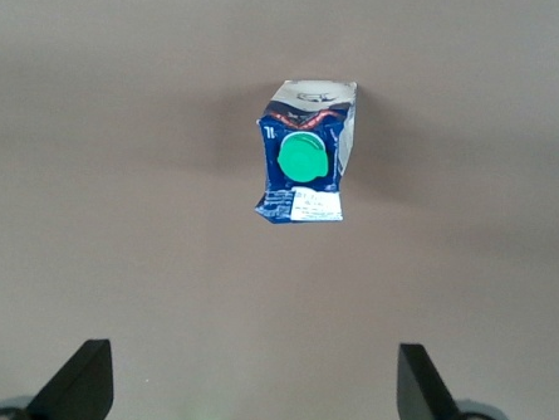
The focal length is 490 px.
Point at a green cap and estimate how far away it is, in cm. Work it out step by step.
Location: (302, 157)
Opposite edges: (278, 157), (327, 157)
Apparent size = 327 − 278 = 49 px
Actual size ≈ 3.4 cm
Depth = focal length × actual size / apparent size = 490 × 3.4 / 49 = 34.0 cm
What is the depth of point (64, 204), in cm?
59.5
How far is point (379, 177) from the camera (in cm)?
52.9
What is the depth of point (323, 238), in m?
0.56
